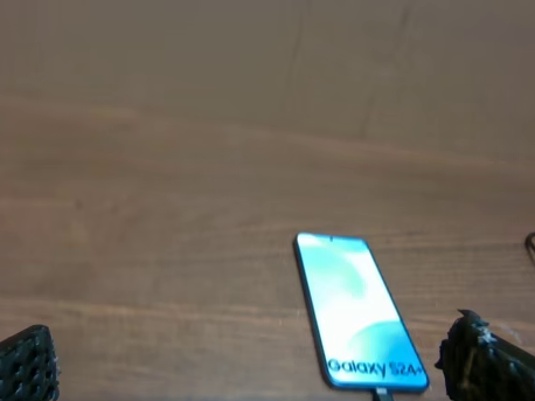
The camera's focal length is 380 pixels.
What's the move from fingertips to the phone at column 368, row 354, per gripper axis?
9.2 cm to the right, then 13.9 cm down, then 12.8 cm forward.

